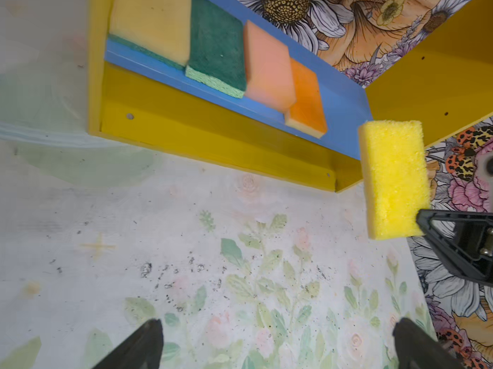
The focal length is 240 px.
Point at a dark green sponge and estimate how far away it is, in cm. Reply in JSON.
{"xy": [216, 66], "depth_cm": 27.2}
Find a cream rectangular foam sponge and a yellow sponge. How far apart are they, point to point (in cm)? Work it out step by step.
Cream rectangular foam sponge: at (150, 18), depth ≈ 23.7 cm
Yellow sponge: at (391, 140), depth ≈ 25.0 cm
Gap in the image plane ≈ 26.9 cm
Depth gap = 25.0 - 23.7 = 1.3 cm
Distance = √(gap in the image plane² + depth gap²) = √(26.9² + 1.3²) = 26.9 cm
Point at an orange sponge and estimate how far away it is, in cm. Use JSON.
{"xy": [303, 117], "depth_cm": 34.5}
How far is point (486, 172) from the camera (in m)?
0.275
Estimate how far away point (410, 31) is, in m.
0.622
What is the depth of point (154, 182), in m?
0.348
